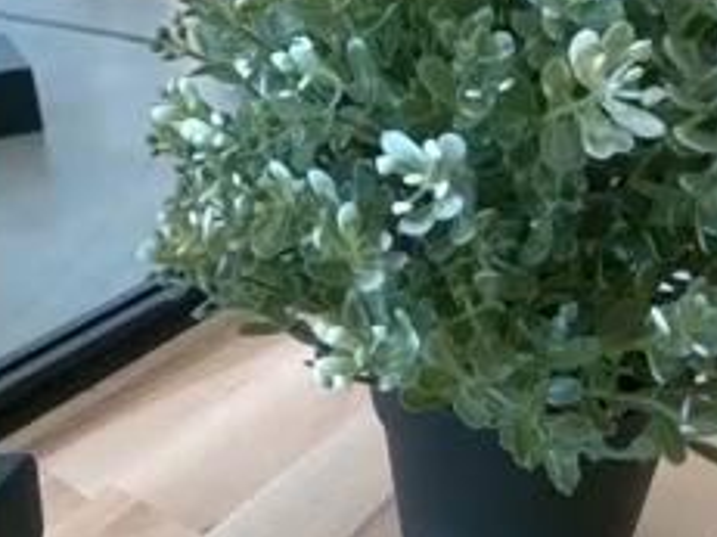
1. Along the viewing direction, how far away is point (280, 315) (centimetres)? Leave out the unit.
21.6
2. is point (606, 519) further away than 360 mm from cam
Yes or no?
No.
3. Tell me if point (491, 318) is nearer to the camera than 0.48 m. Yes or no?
Yes.
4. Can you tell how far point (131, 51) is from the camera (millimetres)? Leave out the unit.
3907
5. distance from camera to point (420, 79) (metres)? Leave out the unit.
0.204
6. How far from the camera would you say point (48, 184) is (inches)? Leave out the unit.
117.0
